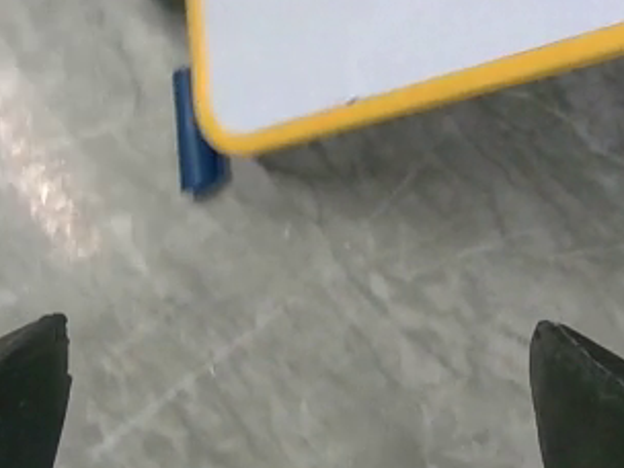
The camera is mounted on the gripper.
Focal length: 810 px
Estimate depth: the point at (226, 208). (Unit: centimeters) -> 27.8
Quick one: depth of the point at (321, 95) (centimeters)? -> 22.5
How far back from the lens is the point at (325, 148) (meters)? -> 0.278
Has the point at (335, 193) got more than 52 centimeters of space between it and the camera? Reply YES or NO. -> NO
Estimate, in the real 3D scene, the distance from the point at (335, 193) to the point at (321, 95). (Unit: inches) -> 2.3
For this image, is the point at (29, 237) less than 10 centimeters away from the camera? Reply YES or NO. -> NO
